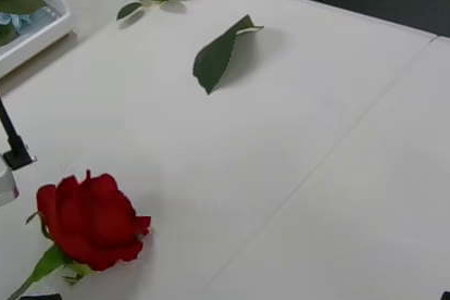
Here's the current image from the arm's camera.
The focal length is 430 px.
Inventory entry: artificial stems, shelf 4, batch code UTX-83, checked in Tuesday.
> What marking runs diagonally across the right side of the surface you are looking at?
A thin straight seam line
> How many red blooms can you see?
One
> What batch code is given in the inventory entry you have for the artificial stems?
The batch code is UTX-83.
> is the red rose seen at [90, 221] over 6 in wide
no
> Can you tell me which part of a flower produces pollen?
Pollen is produced in the anther, which is part of the stamen.
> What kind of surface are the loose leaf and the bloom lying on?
A flat white surface, like a tabletop
